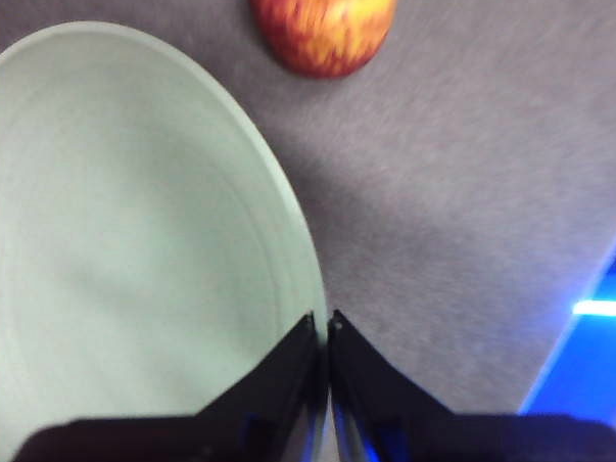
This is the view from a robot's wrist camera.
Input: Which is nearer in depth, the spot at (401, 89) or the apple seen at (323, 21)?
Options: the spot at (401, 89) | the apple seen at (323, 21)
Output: the apple seen at (323, 21)
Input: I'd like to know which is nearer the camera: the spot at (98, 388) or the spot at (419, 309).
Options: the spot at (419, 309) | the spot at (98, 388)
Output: the spot at (98, 388)
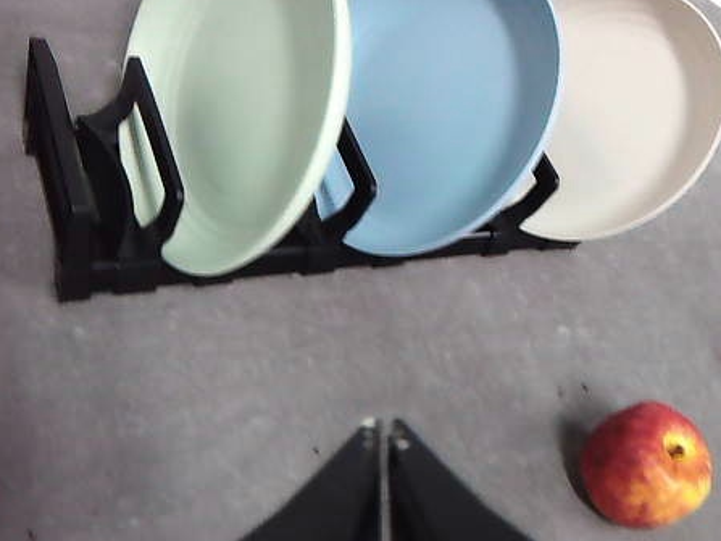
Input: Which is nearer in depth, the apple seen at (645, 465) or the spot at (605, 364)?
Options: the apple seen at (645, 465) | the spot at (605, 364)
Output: the apple seen at (645, 465)
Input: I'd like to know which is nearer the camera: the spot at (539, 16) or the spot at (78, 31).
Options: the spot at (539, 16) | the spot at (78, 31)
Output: the spot at (539, 16)
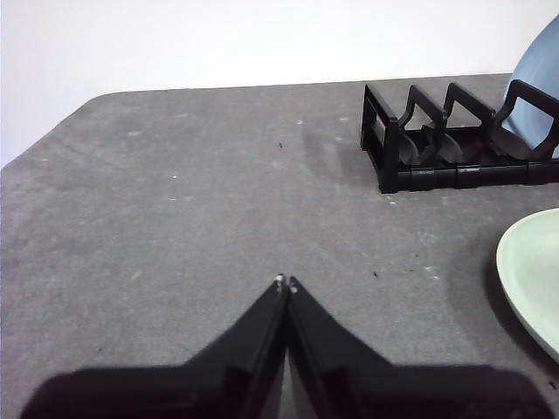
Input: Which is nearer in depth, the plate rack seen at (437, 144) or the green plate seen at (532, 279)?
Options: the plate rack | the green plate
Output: the green plate
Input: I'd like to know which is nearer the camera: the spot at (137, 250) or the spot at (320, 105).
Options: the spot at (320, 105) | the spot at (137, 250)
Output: the spot at (137, 250)
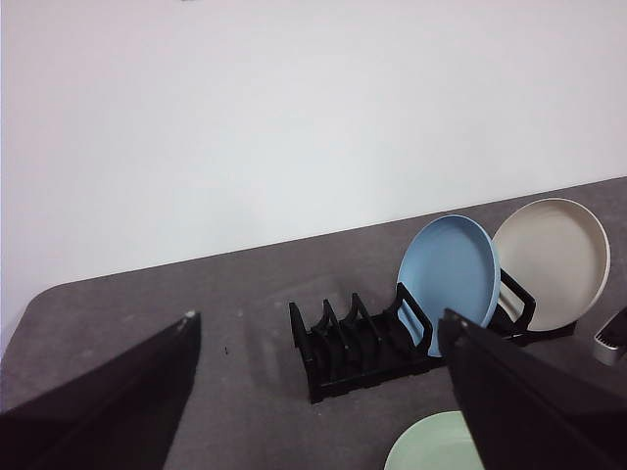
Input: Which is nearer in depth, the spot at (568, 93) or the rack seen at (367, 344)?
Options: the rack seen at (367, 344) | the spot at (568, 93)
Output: the rack seen at (367, 344)
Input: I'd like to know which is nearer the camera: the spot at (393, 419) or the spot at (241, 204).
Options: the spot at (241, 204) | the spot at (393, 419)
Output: the spot at (393, 419)
